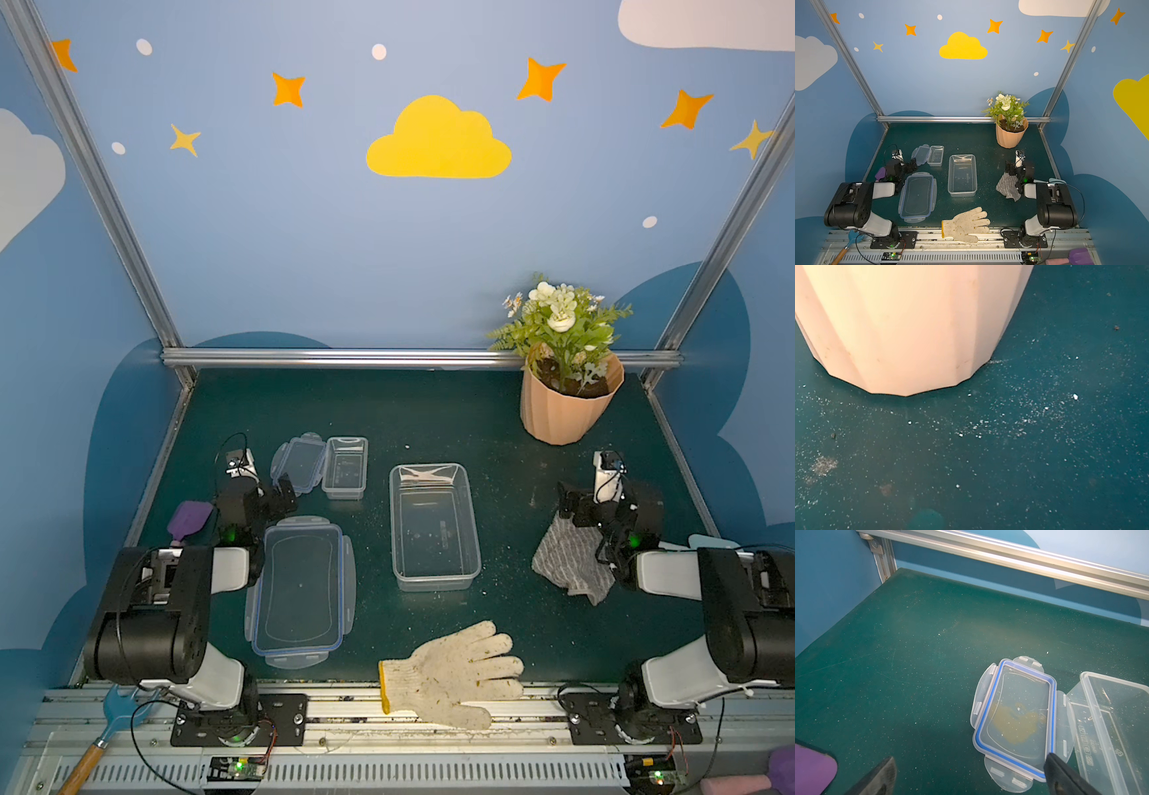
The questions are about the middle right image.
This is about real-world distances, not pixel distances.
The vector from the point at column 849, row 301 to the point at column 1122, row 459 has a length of 6.9 inches.
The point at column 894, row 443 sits 8.0 inches from the camera.
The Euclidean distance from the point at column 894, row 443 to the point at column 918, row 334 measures 2.5 inches.
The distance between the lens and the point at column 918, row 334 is 7.2 inches.
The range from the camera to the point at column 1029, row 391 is 9.9 inches.
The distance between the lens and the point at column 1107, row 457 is 8.9 inches.
